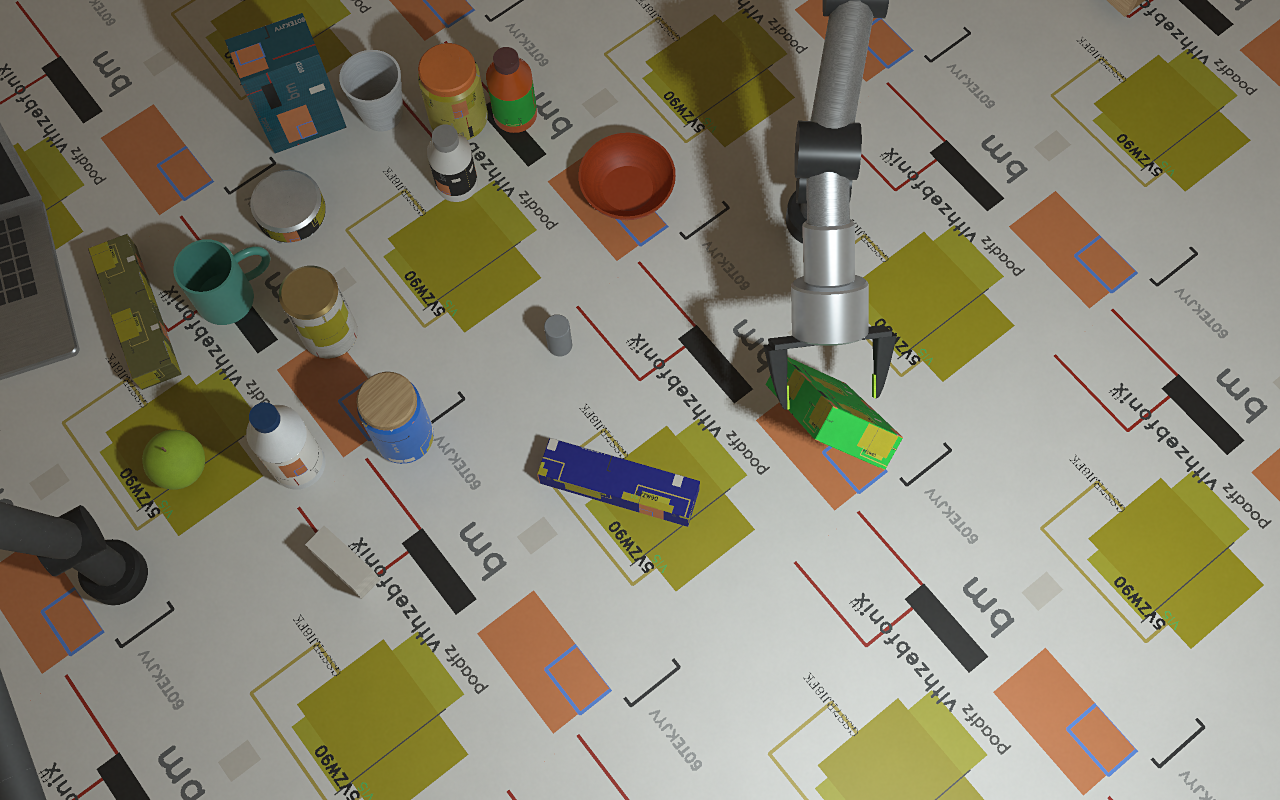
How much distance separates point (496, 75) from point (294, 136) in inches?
10.65

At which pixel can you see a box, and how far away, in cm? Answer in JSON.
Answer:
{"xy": [838, 415], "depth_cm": 143.8}

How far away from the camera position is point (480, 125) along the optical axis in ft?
6.017

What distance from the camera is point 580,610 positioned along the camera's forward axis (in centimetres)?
164.0

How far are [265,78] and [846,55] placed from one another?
689 millimetres

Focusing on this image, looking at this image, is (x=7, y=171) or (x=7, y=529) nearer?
(x=7, y=529)

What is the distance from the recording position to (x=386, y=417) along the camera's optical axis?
1587mm

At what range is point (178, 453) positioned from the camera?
1646 mm

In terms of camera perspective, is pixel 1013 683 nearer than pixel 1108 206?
Yes

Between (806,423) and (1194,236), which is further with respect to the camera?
(1194,236)

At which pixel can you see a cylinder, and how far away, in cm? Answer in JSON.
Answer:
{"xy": [558, 335], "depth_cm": 169.2}

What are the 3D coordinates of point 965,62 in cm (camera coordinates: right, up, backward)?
(41.1, 42.6, -187.9)

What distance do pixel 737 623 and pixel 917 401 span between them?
33.6 cm

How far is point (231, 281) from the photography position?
1.696 metres

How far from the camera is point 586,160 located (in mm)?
1800

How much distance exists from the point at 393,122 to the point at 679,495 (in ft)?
1.975

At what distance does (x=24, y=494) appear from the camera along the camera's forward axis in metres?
1.695

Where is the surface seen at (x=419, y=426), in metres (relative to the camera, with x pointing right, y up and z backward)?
(-0.242, -0.029, -1.631)

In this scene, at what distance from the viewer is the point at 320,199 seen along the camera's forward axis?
1.787m
